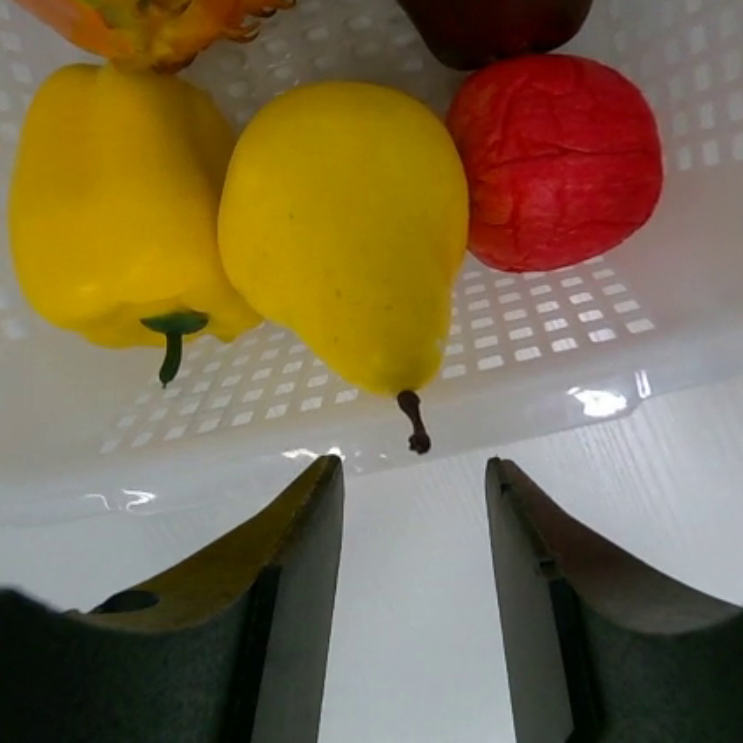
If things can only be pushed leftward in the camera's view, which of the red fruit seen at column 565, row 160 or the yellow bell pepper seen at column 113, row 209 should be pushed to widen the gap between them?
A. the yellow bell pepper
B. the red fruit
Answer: A. the yellow bell pepper
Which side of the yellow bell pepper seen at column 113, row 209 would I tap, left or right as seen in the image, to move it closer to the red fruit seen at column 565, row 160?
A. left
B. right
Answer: A. left
